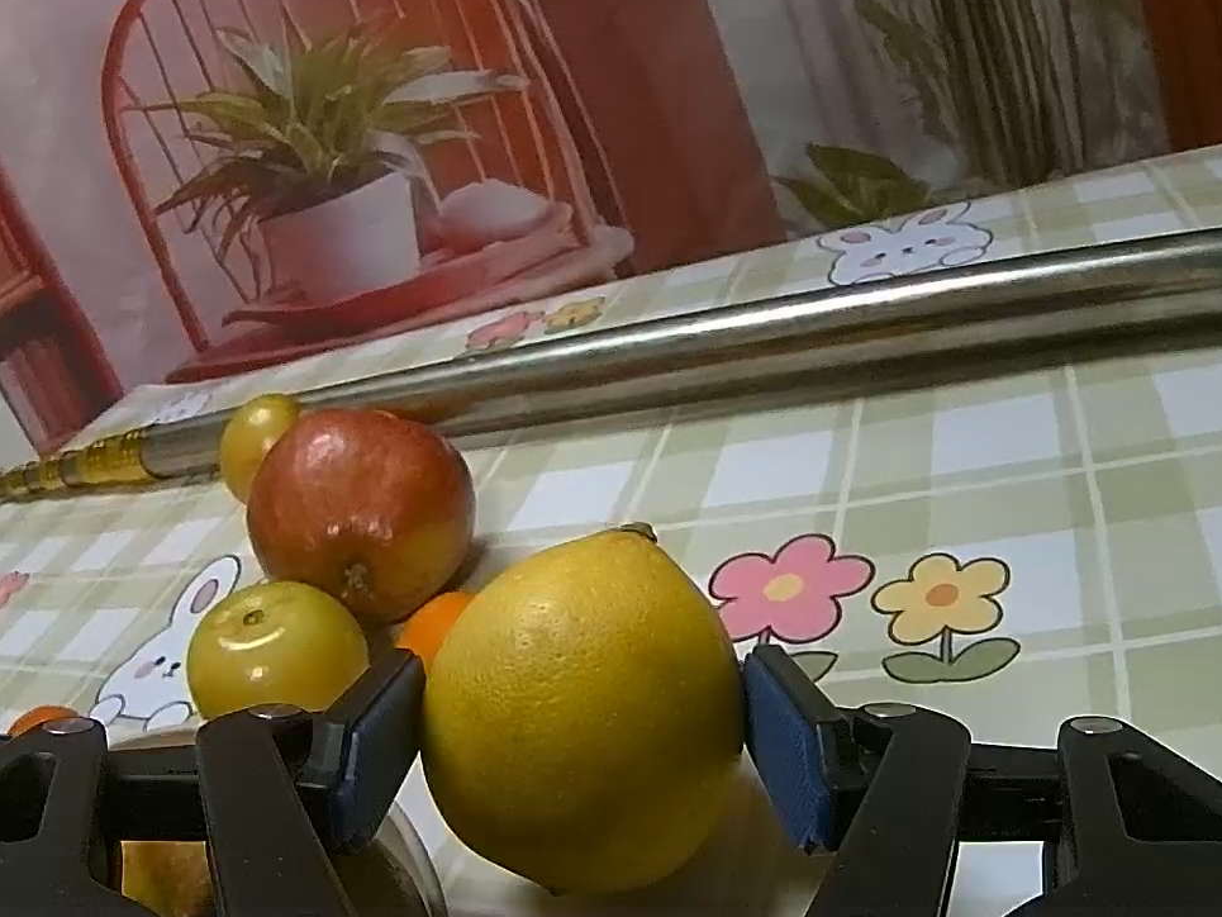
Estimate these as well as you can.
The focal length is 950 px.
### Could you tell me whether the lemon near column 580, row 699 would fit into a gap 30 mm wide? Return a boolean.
false

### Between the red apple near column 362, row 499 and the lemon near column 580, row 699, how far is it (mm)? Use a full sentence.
Taking depth into account, the lemon near column 580, row 699 and the red apple near column 362, row 499 are 142 mm apart.

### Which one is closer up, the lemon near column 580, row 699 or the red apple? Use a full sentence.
In the comparison between the lemon near column 580, row 699 and the red apple, the closer to the camera is the lemon.

